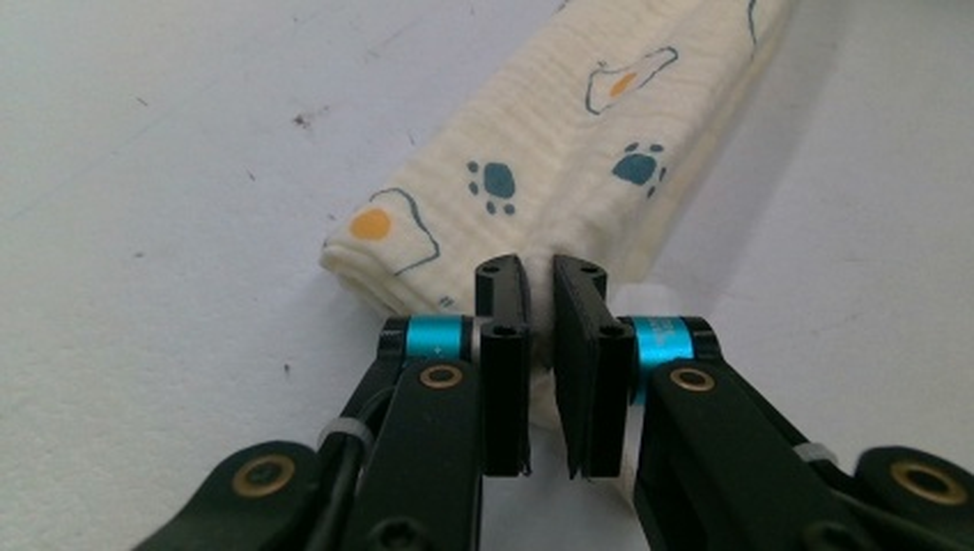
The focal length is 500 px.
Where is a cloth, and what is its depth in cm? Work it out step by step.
Location: (575, 127)
Edges: (474, 97), (675, 218)
Apparent size = sqrt((675 - 474)**2 + (218 - 97)**2) = 235 px
True size ~ 7.2 cm
Depth = focal length * true size / apparent size = 500 * 7.2 / 235 = 15.3 cm
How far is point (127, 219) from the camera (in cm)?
14.8
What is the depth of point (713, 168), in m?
0.168
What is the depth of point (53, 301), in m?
0.134
